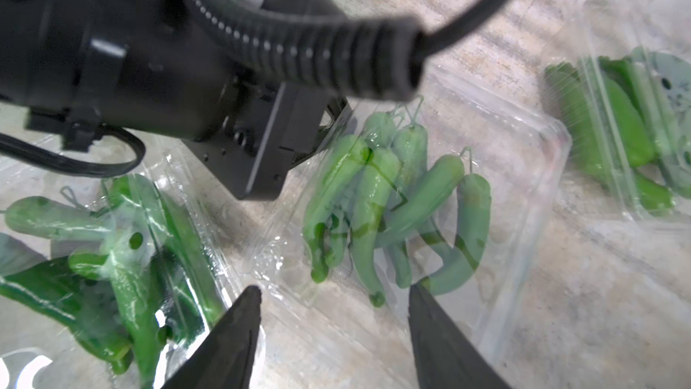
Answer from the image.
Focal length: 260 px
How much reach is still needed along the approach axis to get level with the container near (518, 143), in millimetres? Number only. 151
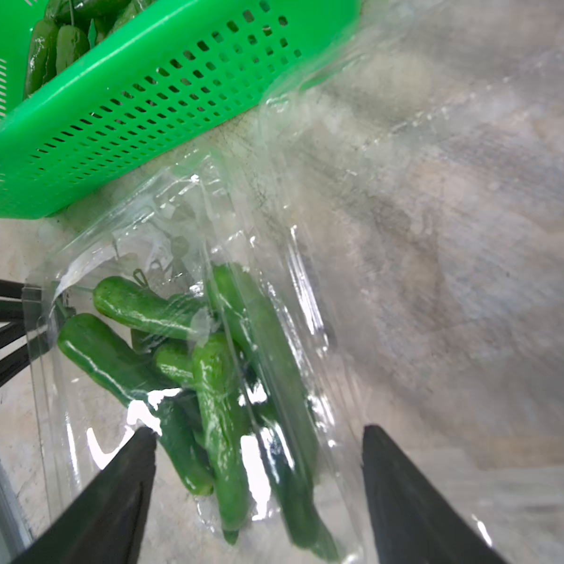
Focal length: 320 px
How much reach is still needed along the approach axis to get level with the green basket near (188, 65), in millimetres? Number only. 104
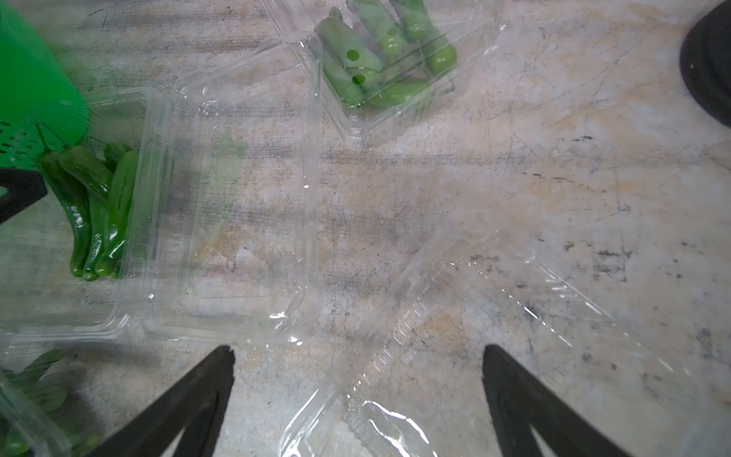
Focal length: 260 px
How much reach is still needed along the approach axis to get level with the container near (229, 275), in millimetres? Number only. 111
